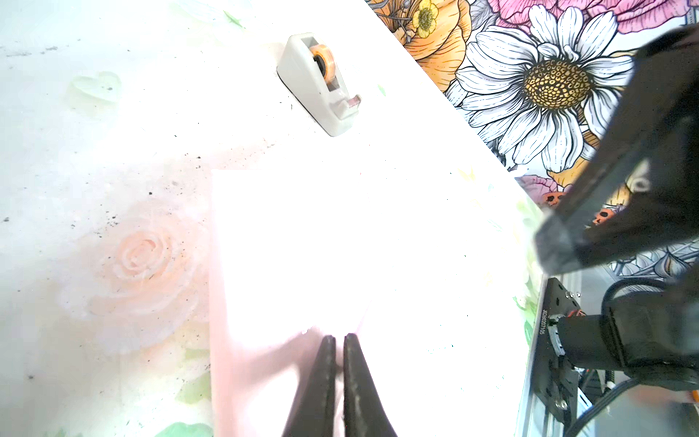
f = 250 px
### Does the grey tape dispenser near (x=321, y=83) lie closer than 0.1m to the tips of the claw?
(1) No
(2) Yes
(1) No

